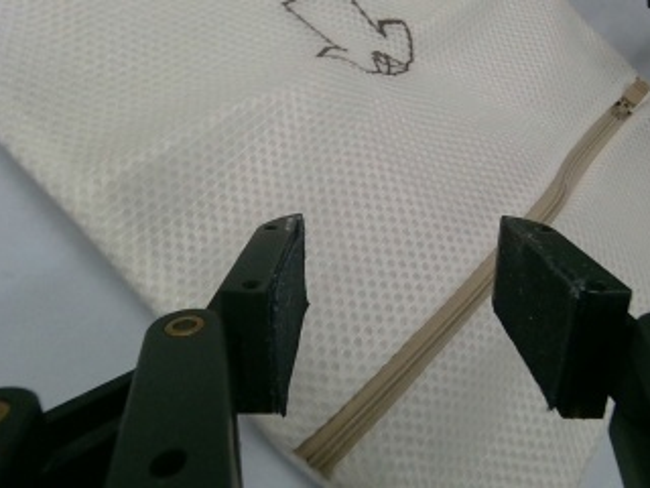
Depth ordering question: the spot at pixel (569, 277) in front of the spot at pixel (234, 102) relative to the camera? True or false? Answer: True
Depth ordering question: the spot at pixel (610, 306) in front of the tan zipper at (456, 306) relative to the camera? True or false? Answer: True
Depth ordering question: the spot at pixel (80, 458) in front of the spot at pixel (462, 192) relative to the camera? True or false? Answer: True
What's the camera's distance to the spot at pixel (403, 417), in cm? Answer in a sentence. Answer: The camera sees the spot at pixel (403, 417) at a depth of 15.7 cm.
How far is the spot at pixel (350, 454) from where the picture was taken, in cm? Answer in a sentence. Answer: The spot at pixel (350, 454) sits 14.8 cm from the camera.
